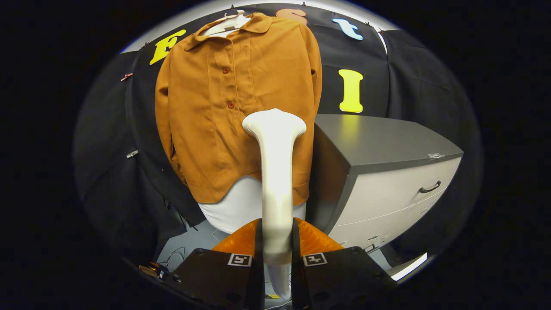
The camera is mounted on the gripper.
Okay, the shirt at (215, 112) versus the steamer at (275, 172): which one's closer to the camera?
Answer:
the steamer
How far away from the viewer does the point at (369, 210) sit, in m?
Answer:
Somewhere near 0.199 m.
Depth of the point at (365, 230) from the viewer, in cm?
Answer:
About 25.9 cm from the camera.
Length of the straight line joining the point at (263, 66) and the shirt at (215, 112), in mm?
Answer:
Roughly 154 mm.
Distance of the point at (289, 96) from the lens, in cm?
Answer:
The point at (289, 96) sits about 25.9 cm away.
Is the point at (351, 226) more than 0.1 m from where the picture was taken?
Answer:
yes
